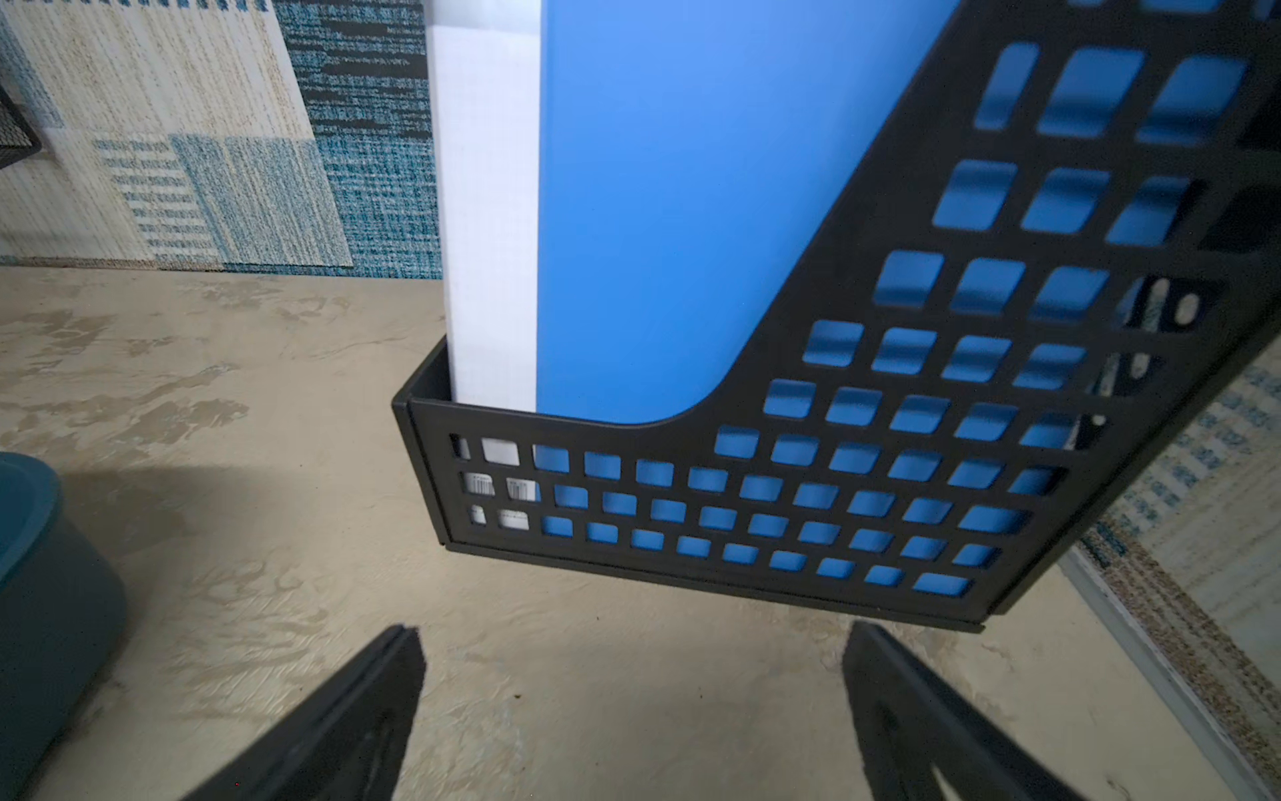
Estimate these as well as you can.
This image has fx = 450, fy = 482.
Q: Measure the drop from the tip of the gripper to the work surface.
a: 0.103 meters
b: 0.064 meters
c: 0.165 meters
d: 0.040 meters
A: a
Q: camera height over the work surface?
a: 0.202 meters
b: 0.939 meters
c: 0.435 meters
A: a
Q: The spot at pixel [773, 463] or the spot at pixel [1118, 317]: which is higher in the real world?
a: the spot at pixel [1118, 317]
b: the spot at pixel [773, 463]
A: a
